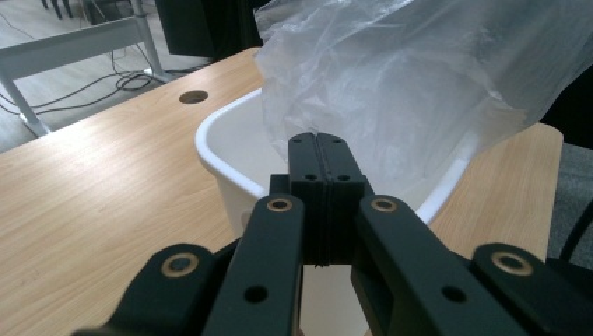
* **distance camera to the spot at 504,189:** 34.1 cm.
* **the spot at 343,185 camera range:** 8.6 cm.
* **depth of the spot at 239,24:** 160.9 cm.
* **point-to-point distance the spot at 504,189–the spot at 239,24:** 158.6 cm.
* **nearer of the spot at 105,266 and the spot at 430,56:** The spot at 430,56.
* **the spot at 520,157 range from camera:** 38.3 cm.
